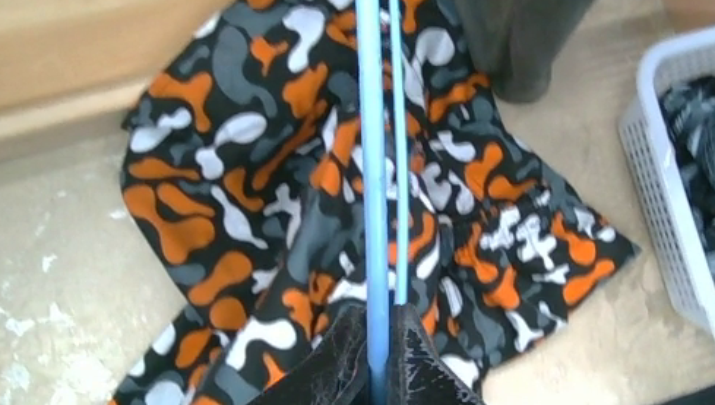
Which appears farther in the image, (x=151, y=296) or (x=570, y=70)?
(x=570, y=70)

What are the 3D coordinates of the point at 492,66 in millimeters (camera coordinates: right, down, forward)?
(101, -101, 461)

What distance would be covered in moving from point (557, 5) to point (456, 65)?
0.202 meters

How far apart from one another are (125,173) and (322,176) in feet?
0.601

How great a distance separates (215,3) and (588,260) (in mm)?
369

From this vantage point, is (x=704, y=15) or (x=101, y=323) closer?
(x=101, y=323)

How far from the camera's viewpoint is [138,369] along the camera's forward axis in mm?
462

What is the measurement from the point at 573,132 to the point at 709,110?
11.5 centimetres

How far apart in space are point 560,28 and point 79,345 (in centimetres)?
39.8

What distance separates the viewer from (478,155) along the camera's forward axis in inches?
20.41

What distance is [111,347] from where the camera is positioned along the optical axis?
0.481m

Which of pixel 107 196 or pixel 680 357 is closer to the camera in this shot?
pixel 107 196

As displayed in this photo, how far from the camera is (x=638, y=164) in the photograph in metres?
0.530

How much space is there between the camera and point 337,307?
375mm

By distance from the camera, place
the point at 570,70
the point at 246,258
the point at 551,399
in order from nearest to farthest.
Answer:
the point at 246,258, the point at 551,399, the point at 570,70

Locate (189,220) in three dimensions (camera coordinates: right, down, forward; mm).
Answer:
(-124, 13, 482)

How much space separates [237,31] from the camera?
46.9 cm

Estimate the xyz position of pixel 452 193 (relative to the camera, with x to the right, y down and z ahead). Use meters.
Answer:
(0.080, -0.007, 0.518)

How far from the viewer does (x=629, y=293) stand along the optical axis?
21.44 inches

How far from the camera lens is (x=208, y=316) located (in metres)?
0.460

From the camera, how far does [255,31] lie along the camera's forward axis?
0.467m

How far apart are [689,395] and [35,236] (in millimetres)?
561

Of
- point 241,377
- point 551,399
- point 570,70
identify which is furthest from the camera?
point 570,70
